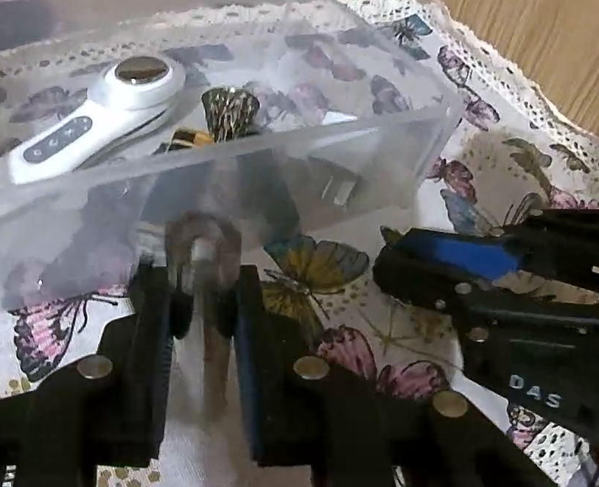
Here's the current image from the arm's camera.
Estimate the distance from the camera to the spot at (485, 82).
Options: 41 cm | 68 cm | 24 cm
41 cm
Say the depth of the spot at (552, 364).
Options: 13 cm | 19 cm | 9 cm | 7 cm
13 cm
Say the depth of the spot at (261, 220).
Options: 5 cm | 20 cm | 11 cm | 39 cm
20 cm
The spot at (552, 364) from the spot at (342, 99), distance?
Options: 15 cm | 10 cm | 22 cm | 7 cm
22 cm
